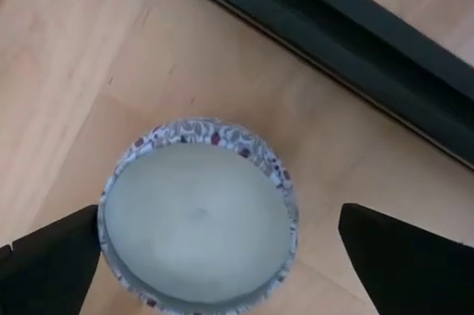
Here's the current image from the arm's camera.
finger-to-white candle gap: 0.5 in
